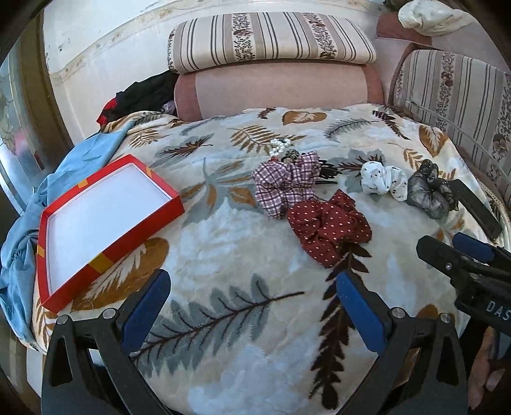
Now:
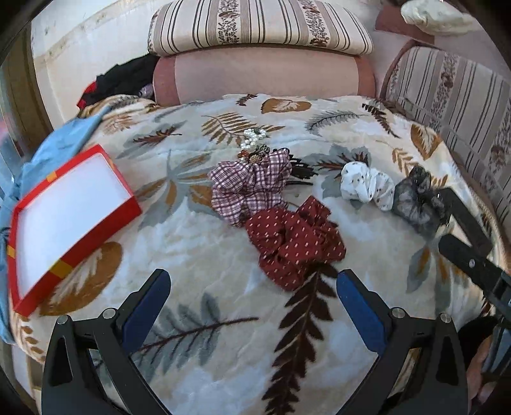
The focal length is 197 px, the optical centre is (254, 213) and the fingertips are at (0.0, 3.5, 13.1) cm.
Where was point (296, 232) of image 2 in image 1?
[331, 216]
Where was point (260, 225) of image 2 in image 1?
[300, 213]
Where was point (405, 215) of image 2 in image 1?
[419, 203]
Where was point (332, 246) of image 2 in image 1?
[360, 229]
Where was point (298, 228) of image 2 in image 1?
[332, 212]
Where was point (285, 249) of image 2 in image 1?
[323, 230]
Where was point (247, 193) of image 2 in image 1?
[285, 189]
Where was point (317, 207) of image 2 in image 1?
[345, 197]
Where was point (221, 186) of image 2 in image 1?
[265, 181]
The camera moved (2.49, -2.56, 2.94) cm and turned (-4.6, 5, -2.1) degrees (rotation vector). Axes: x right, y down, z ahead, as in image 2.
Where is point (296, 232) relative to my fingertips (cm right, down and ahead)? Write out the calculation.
In image 1: (331, 216)
Lens distortion: small
Without the rotation = (331, 216) rotated by (4.6, -5, 2.1) degrees = (312, 203)
Disparity in y = 203 − 232 = -29 px
Pixels from centre = 203 − 213 = -10 px
Depth = (focal length × move down − pixels from centre × move ahead) ÷ disparity = (197 × (-2.56) − (-10) × 2.94) ÷ (-29) = (-504.32 − (-29.4)) ÷ (-29) = -474.92 ÷ (-29) = 16.4 cm
Right of the camera = (x − centre x) × depth ÷ focal length = (296 − 254) × 16.4 ÷ 197 = 3.5 cm
Down from the camera = (y − centre y) × depth ÷ focal length = (232 − 213) × 16.4 ÷ 197 = 1.6 cm
Offset = (right, down, depth) − fingertips = (3.5, 1.6, 16.4) − (0.0, 3.5, 13.1) = (3.5, -1.9, 3.3) cm
Between the fingers? no
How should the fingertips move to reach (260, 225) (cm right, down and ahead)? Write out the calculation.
In image 1: (300, 213)
Lens distortion: small
Without the rotation = (300, 213) rotated by (4.6, -5, 2.1) degrees = (283, 199)
Disparity in y = 199 − 225 = -26 px
Pixels from centre = 199 − 213 = -14 px
Depth = (focal length × move down − pixels from centre × move ahead) ÷ disparity = (197 × (-2.56) − (-14) × 2.94) ÷ (-26) = (-504.32 − (-41.16)) ÷ (-26) = -463.16 ÷ (-26) = 17.8 cm
Right of the camera = (x − centre x) × depth ÷ focal length = (260 − 254) × 17.8 ÷ 197 = 0.5 cm
Down from the camera = (y − centre y) × depth ÷ focal length = (225 − 213) × 17.8 ÷ 197 = 1.1 cm
Offset = (right, down, depth) − fingertips = (0.5, 1.1, 17.8) − (0.0, 3.5, 13.1) = (0.5, -2.4, 4.7) cm
Between the fingers? no
